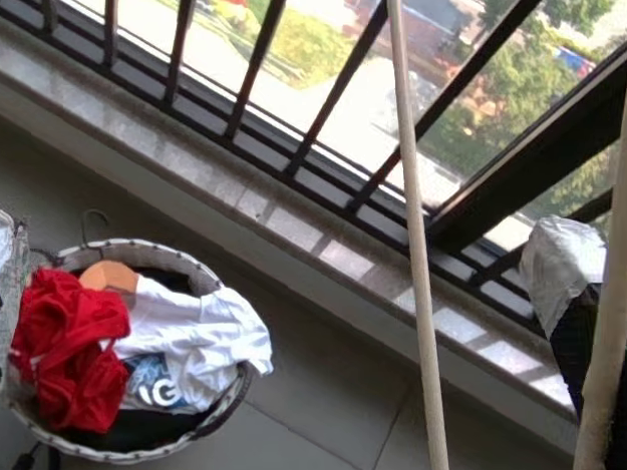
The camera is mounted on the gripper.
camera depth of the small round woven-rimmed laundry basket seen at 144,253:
104.2 centimeters
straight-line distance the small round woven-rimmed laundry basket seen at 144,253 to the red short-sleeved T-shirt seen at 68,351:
24.7 centimeters
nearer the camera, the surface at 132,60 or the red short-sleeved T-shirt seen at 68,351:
The red short-sleeved T-shirt seen at 68,351
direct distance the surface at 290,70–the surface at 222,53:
12.3 centimeters
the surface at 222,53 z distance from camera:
104.2 centimeters
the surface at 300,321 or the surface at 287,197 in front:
The surface at 287,197
